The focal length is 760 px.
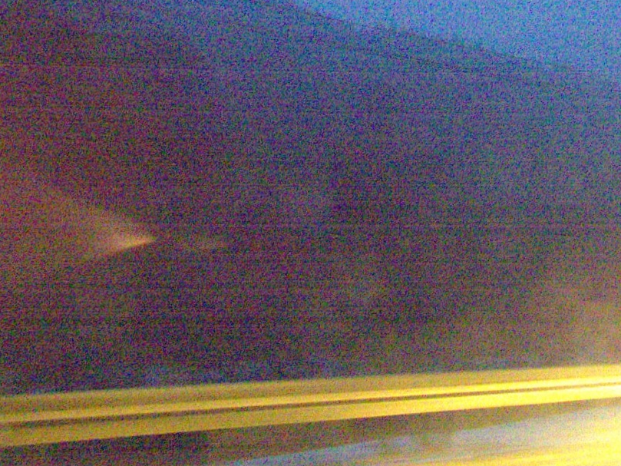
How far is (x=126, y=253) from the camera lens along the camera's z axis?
22.5 m

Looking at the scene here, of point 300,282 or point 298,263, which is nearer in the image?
point 300,282

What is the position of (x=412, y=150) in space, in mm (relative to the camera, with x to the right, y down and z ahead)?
(4931, -3890, 36736)

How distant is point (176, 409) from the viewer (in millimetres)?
5315

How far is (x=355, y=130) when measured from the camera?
1497 inches

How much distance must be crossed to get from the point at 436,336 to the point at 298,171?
2968 cm

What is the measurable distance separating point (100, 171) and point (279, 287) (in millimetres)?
14749

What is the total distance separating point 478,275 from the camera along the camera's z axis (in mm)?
45550

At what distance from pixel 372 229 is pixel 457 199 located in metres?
10.4

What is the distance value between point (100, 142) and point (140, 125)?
5571mm

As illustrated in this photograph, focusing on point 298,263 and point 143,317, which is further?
point 298,263

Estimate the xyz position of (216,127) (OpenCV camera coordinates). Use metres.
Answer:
(-4.64, -5.16, 41.05)

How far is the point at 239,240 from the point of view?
112ft

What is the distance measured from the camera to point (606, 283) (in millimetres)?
51184

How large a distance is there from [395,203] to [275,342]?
930 cm

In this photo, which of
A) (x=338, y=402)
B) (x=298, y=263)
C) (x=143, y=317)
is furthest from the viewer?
(x=298, y=263)

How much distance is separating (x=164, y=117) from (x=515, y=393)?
3208 centimetres

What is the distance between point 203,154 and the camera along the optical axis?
37.7m

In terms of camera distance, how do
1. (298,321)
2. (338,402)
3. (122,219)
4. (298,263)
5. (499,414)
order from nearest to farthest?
1. (338,402)
2. (499,414)
3. (122,219)
4. (298,263)
5. (298,321)

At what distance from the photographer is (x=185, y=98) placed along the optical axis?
34481 mm

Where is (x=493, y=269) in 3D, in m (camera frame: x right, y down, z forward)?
(11.57, 2.16, 46.94)

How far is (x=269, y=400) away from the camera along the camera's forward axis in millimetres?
5469

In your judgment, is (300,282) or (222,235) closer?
(300,282)
